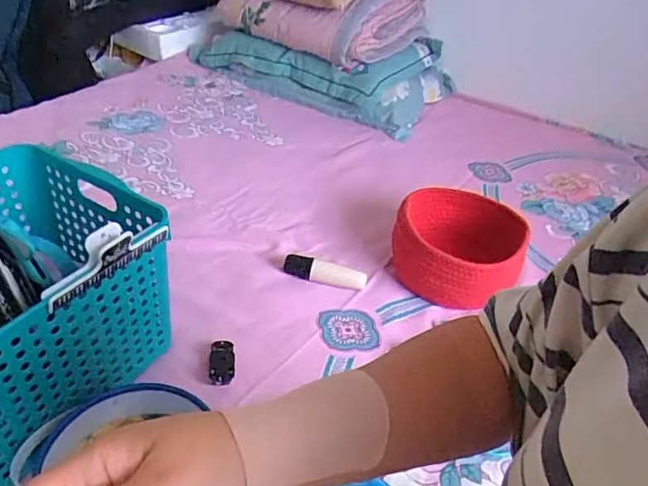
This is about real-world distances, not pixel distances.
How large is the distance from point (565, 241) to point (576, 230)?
0.170 ft

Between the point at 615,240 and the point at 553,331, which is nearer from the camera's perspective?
the point at 615,240

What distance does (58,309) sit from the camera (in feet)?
1.613

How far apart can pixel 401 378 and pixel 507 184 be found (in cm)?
86.9

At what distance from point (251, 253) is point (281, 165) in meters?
0.286

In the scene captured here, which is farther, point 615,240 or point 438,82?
point 438,82

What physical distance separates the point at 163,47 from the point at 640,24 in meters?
1.456

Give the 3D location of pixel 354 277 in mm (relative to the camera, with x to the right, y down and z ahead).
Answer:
(49, 55, 852)

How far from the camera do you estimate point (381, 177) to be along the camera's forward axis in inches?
44.35

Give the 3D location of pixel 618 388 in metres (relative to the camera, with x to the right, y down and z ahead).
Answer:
(0.135, 0.067, 0.244)

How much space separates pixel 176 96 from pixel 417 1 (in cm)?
66.5

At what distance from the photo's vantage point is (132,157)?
3.564ft

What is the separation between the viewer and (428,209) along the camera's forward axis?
88.4 cm

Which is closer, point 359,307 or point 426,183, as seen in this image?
point 359,307

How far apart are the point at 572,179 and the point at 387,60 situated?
1.746 ft

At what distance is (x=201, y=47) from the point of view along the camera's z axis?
150.8cm

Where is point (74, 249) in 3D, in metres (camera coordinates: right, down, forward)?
(-0.350, 0.009, 0.740)

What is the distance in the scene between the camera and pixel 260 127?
48.51 inches

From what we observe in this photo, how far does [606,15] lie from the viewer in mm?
1607

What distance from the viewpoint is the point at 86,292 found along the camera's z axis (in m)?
0.514

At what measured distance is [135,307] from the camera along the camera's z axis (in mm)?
602

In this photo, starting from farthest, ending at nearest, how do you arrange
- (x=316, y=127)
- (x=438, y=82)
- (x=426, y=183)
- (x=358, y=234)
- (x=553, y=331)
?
(x=438, y=82)
(x=316, y=127)
(x=426, y=183)
(x=358, y=234)
(x=553, y=331)

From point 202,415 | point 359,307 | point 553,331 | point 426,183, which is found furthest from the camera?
point 426,183
